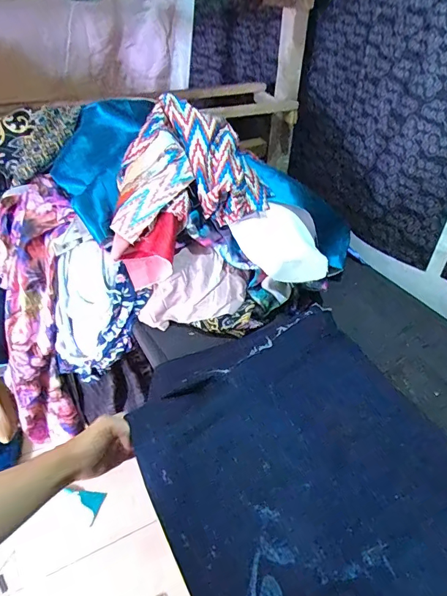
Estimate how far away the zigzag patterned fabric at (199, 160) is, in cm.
68.8
